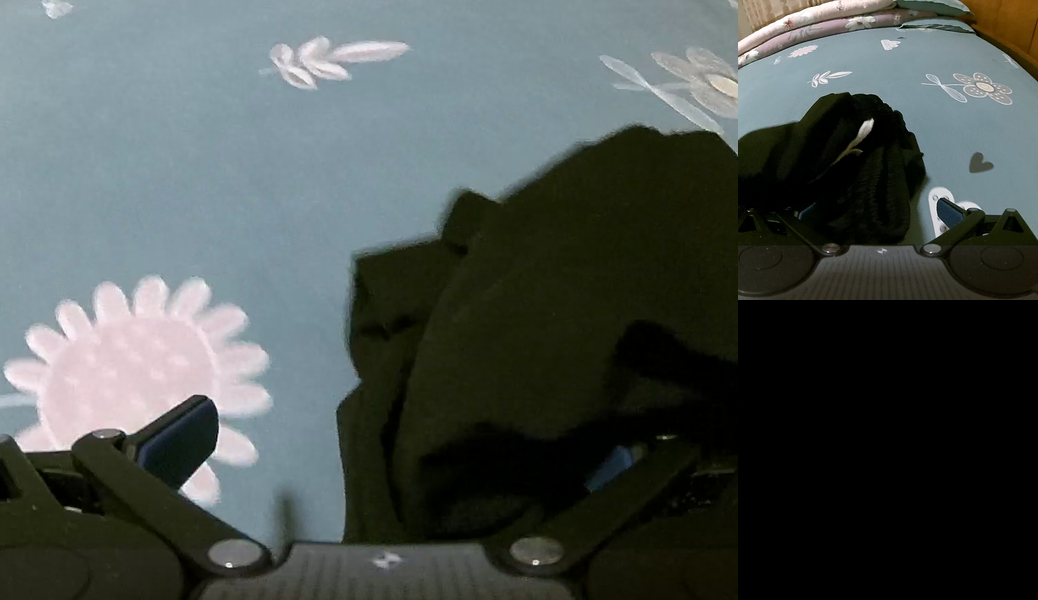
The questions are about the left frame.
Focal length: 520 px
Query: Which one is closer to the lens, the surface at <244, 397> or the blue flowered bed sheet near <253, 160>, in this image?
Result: the surface at <244, 397>
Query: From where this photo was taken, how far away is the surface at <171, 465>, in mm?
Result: 110 mm
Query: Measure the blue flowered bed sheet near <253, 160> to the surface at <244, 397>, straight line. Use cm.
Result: 16.7 cm
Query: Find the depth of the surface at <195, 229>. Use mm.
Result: 292 mm
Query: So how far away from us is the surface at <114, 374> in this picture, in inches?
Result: 9.4 in
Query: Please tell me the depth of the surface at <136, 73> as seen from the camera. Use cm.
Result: 40.0 cm
